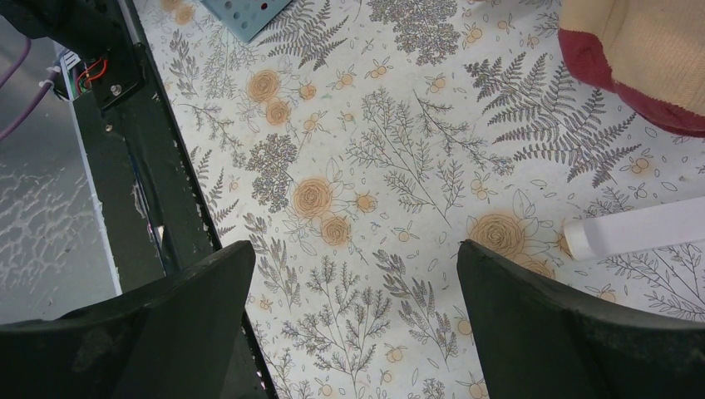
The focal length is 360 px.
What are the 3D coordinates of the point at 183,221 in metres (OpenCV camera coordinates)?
(-0.188, 0.019, 0.390)

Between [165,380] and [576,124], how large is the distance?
0.334 metres

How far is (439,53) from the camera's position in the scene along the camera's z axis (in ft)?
1.146

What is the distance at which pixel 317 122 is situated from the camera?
37.1cm

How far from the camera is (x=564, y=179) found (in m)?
0.293

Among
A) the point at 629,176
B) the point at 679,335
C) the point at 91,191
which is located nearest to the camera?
the point at 679,335

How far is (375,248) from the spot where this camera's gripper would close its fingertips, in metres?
0.178

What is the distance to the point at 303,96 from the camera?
38.3 cm

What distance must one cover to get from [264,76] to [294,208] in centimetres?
16.1

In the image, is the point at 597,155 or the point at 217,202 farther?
the point at 217,202

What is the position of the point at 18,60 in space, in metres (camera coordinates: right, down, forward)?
(-0.510, -0.217, 0.540)

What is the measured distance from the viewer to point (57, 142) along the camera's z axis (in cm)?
47.3

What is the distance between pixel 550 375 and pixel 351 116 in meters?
0.313

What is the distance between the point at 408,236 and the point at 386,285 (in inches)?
1.86

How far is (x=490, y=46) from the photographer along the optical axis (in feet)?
1.103

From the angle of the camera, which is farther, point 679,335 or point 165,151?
point 165,151

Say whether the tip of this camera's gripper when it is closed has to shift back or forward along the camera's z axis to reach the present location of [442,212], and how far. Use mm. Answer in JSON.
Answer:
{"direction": "forward", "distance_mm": 166}

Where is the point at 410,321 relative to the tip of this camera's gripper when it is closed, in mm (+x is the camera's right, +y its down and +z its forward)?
(47, 81, 154)

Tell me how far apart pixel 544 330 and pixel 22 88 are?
0.717m

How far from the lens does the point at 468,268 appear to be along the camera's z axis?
0.446ft

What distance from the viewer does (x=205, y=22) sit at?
1.474 ft

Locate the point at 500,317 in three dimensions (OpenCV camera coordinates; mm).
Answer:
(43, 33, 105)

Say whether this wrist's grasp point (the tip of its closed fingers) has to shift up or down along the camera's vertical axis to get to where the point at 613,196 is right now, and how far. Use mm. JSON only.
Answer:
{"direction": "up", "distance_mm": 24}

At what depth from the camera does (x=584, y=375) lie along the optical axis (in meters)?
0.066

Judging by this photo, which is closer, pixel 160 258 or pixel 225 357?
pixel 225 357

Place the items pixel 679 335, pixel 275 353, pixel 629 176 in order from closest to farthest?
pixel 679 335 → pixel 629 176 → pixel 275 353

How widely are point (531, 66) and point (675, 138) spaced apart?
4.91 inches
